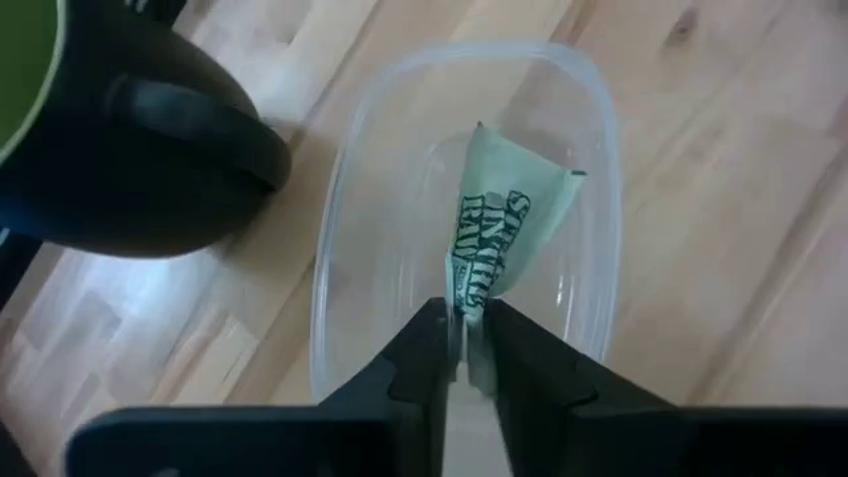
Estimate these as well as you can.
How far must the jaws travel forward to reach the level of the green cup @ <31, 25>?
78 millimeters
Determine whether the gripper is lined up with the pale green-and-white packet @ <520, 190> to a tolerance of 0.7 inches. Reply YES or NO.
NO
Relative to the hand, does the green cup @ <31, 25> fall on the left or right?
Left
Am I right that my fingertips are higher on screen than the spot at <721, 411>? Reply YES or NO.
YES
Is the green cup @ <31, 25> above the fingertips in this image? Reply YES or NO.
YES
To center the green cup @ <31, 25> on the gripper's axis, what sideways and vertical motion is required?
Left: 157 millimeters; up: 77 millimeters
